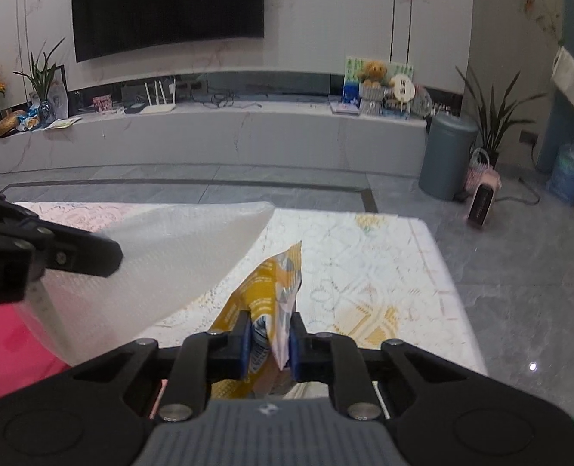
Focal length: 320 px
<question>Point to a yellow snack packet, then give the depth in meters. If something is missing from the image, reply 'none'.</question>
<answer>(267, 293), 0.13 meters</answer>
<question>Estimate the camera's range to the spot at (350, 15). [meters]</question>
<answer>1.40 meters.</answer>
